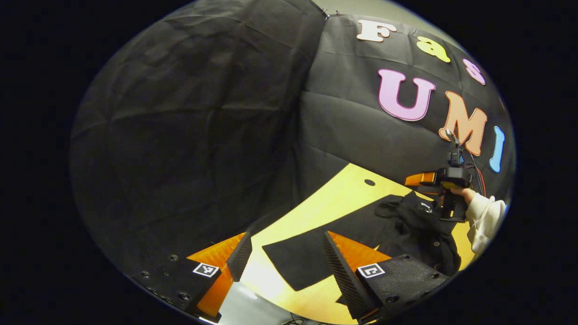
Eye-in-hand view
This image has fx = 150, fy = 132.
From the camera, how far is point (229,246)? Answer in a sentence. I'd say 0.100 metres.
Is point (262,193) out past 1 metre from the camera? no
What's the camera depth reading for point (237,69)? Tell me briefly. Maybe 0.366 metres.
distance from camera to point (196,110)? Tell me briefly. Around 0.323 metres.
